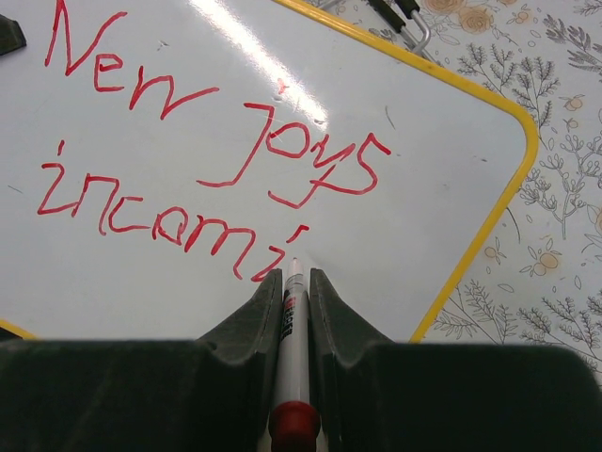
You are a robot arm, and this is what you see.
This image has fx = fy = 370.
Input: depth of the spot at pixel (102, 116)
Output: Maybe 0.217 m.
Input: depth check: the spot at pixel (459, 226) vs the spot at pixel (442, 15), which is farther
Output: My answer is the spot at pixel (442, 15).
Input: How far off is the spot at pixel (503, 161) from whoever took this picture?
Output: That's 0.194 m.
